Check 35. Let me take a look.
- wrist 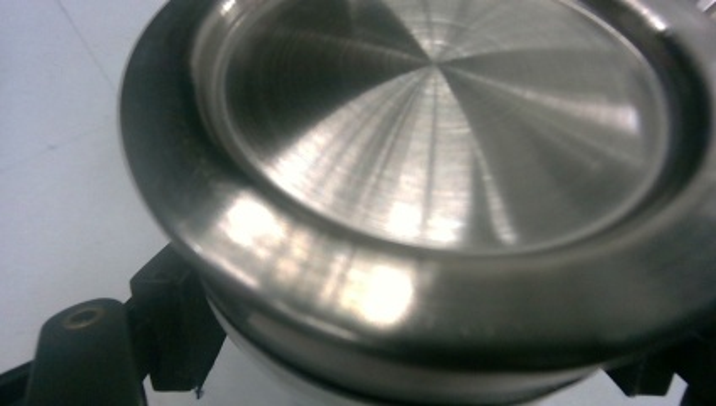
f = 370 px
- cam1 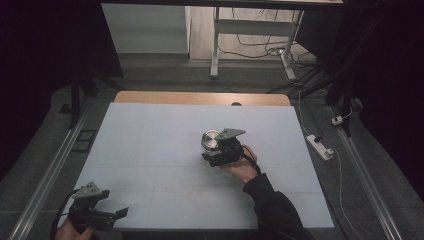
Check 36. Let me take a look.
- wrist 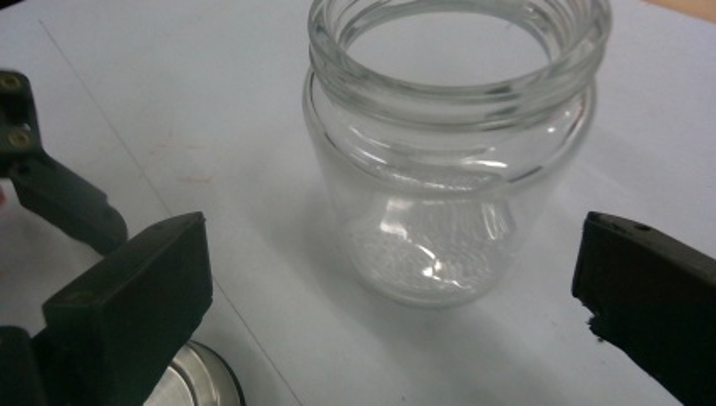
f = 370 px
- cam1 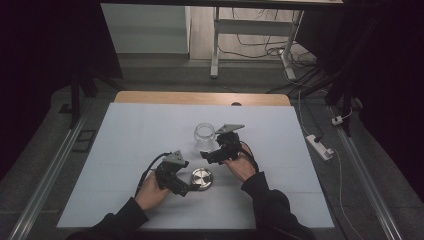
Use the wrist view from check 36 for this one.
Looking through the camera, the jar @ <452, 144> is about 18.0 centimeters away.
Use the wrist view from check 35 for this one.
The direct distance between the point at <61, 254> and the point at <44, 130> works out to 8.9 centimeters.
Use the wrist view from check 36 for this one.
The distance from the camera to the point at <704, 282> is 6.1 centimeters.
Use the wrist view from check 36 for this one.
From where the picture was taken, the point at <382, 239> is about 16.1 centimeters away.
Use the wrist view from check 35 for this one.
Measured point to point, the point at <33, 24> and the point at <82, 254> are 21.9 centimeters apart.
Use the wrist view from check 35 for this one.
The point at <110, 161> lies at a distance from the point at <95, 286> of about 7.2 centimeters.
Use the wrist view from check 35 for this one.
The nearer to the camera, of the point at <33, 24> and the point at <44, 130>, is the point at <44, 130>.
